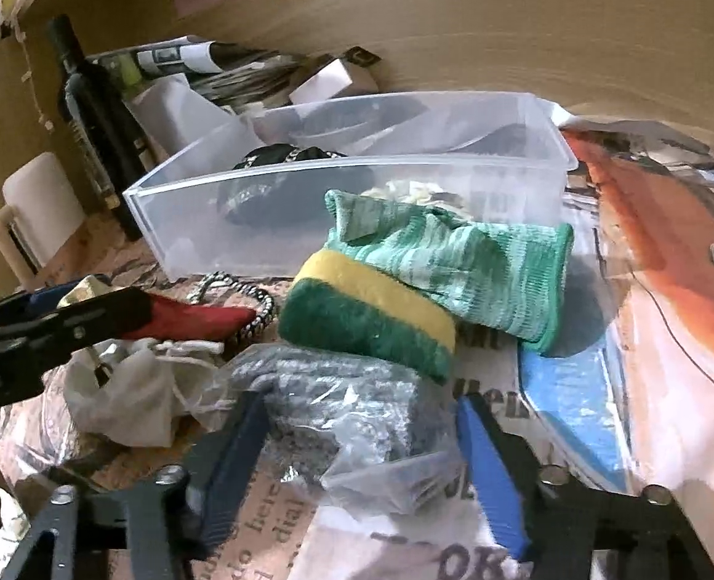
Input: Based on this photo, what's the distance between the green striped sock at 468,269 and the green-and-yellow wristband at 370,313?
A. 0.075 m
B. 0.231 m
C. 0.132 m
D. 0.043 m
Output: D
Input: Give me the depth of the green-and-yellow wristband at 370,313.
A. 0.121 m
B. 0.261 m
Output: A
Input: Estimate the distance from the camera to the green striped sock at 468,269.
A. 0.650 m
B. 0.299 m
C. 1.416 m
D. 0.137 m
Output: D
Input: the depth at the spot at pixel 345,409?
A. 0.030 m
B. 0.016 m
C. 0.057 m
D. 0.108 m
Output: D
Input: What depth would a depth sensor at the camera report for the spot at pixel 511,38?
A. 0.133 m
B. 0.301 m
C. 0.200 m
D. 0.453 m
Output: B
